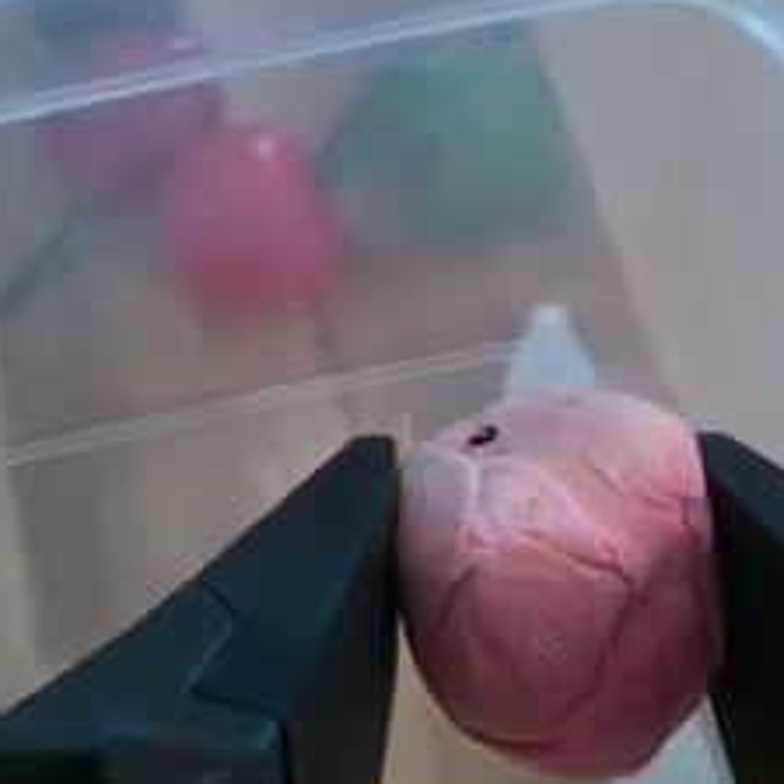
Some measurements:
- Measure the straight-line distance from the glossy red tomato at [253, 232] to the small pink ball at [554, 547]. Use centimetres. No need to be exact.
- ~9 centimetres
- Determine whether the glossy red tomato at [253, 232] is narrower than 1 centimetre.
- no
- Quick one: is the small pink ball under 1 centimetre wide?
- no
